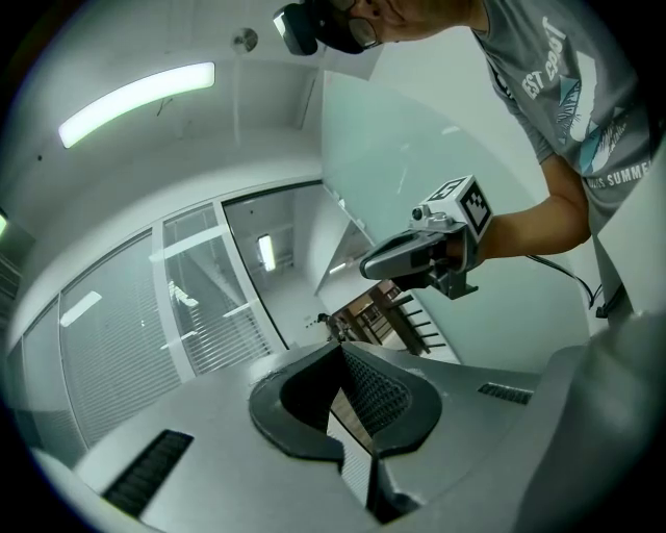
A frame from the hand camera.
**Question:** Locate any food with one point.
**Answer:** I can't find the food in this picture.

